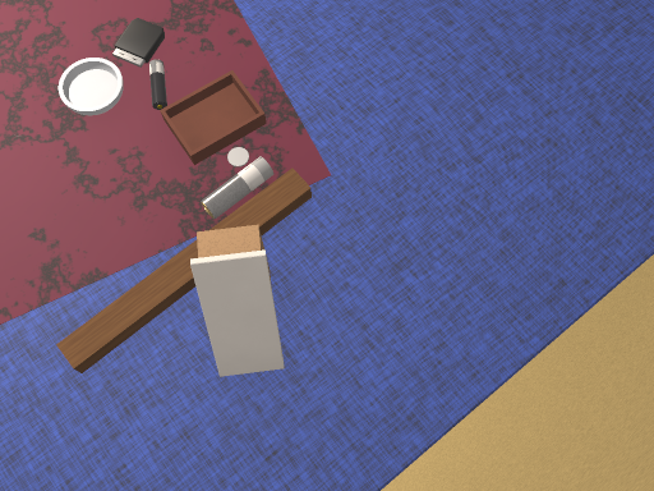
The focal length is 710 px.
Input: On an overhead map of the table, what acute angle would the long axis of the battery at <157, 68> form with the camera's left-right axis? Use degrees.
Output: 81 degrees
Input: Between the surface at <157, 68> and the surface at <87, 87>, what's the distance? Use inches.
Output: 2.9 inches
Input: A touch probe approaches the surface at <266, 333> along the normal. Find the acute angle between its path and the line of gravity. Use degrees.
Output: 62 degrees
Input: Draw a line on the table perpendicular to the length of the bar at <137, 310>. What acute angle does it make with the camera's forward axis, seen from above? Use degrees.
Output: 40 degrees
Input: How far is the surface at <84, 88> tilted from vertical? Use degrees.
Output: 90 degrees
